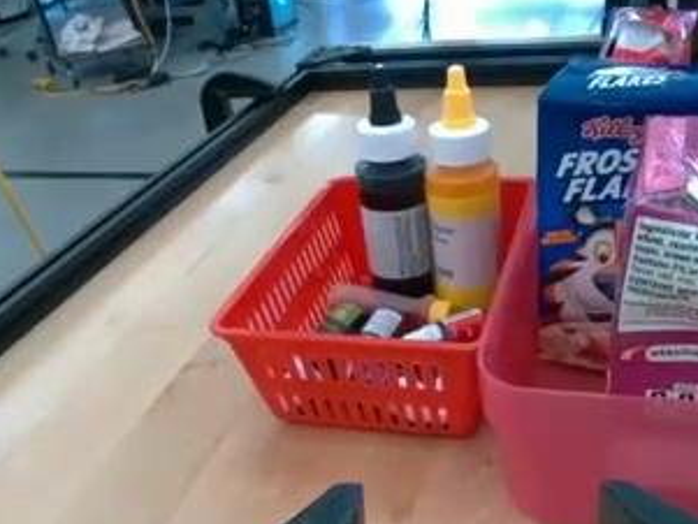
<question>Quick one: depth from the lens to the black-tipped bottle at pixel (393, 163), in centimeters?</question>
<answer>34</answer>
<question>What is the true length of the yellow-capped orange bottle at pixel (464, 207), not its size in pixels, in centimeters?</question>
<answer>11</answer>
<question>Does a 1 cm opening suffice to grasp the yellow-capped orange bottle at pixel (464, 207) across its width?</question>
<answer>no</answer>
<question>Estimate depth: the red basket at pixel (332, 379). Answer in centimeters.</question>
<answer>30</answer>
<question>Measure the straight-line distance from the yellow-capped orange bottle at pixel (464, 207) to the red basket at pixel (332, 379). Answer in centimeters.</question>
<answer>10</answer>
